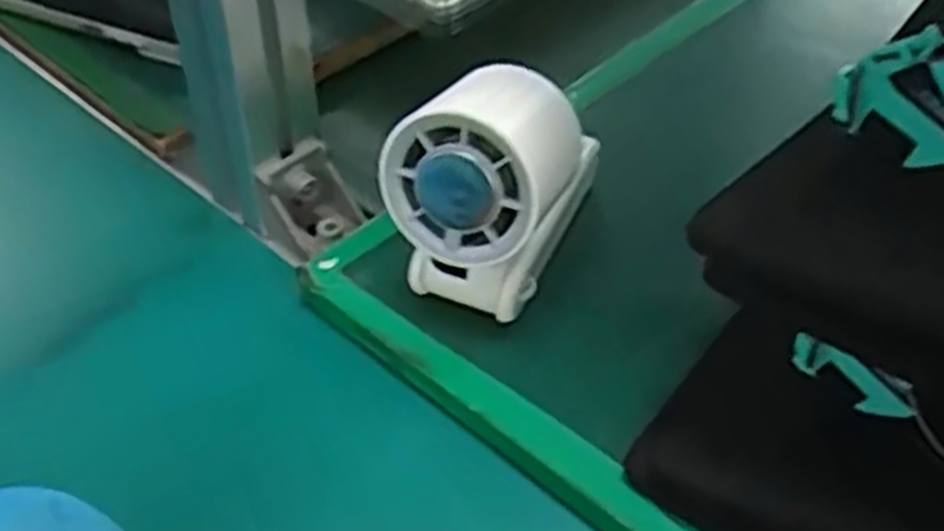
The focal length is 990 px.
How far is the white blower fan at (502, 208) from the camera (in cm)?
39.2
